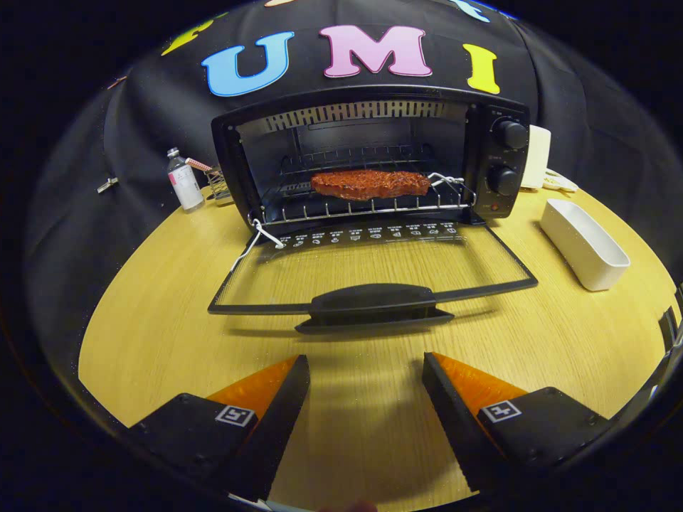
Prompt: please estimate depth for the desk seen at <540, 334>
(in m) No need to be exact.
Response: 0.13 m

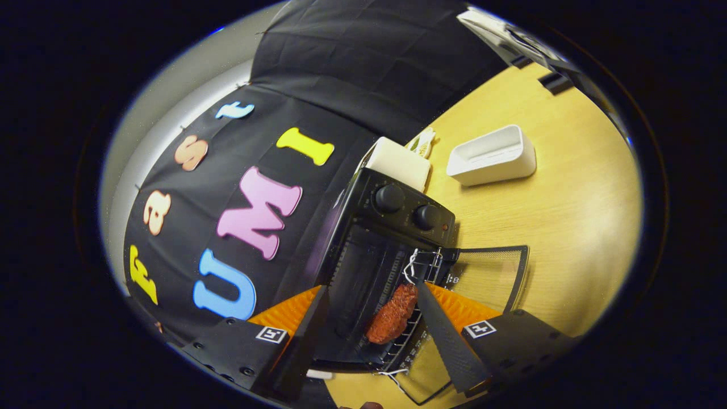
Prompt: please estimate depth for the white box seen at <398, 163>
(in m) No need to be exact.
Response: 0.41 m

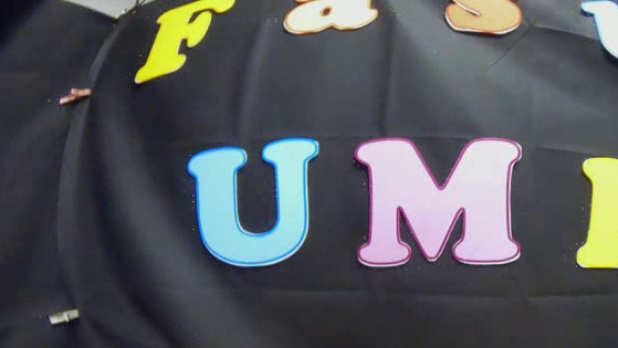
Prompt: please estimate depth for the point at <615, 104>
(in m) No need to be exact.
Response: 0.69 m

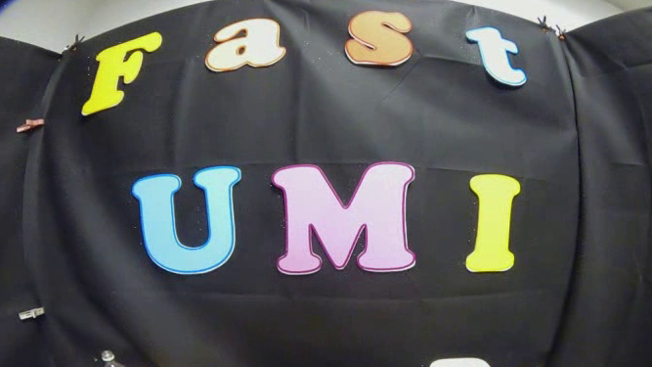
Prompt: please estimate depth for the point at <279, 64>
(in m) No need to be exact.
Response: 0.85 m

